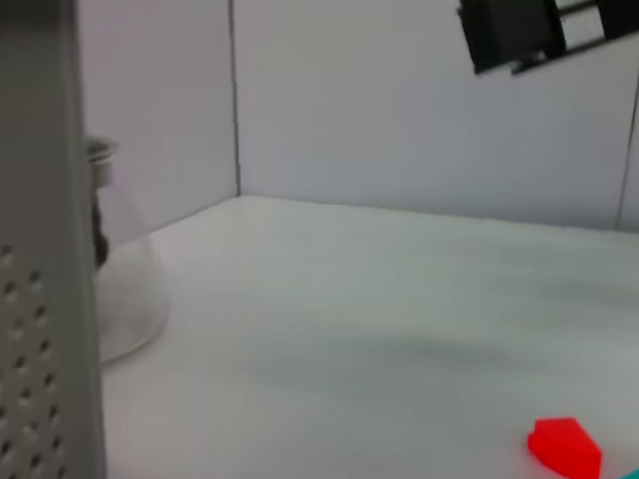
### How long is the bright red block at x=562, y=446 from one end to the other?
3 cm

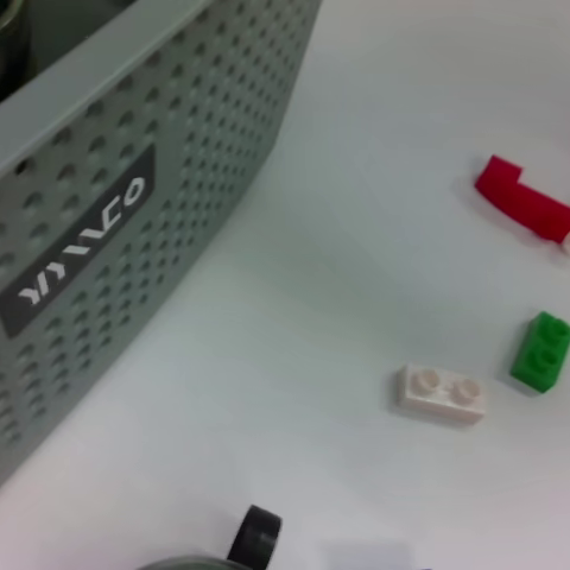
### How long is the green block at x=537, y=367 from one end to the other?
3 cm

